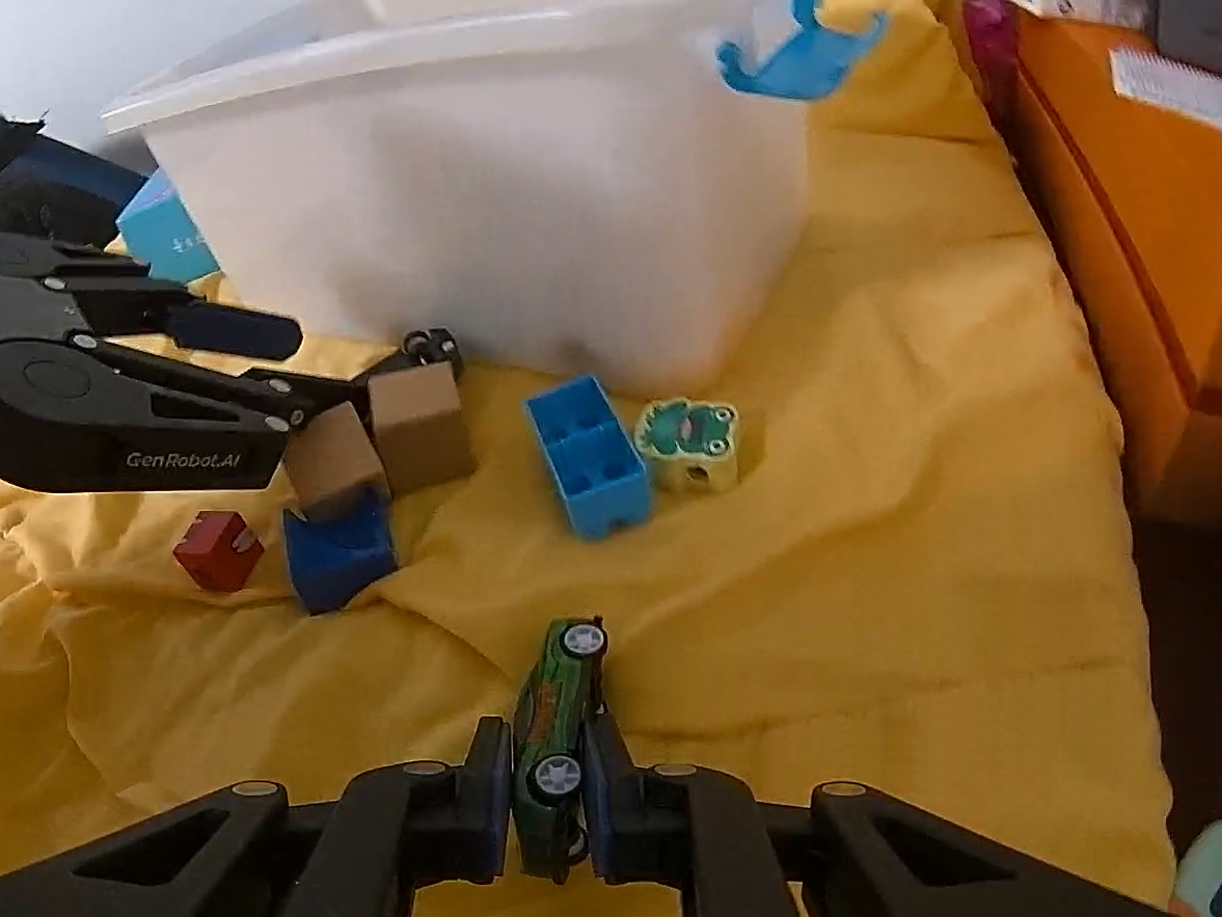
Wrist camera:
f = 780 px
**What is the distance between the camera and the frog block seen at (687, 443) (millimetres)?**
221 mm.

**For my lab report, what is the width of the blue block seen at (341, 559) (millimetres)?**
32 mm.

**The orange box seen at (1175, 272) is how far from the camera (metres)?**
0.160 m.

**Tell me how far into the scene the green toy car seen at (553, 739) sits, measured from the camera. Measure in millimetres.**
128 mm.

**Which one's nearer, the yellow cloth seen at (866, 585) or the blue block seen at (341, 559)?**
The yellow cloth.

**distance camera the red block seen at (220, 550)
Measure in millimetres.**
240 mm.

